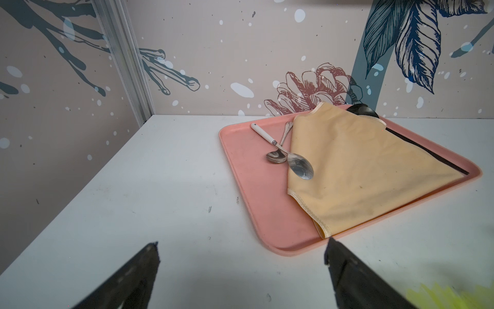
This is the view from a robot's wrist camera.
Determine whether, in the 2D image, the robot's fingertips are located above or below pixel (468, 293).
above
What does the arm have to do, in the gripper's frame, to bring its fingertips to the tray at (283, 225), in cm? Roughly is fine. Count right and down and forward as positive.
(5, 8, 9)
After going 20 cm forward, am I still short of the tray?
no
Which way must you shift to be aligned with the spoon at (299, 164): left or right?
right
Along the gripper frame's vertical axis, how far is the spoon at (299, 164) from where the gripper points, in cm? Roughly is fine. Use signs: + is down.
6
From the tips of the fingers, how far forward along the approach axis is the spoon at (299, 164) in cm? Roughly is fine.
18
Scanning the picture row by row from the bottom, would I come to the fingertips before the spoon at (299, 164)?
yes
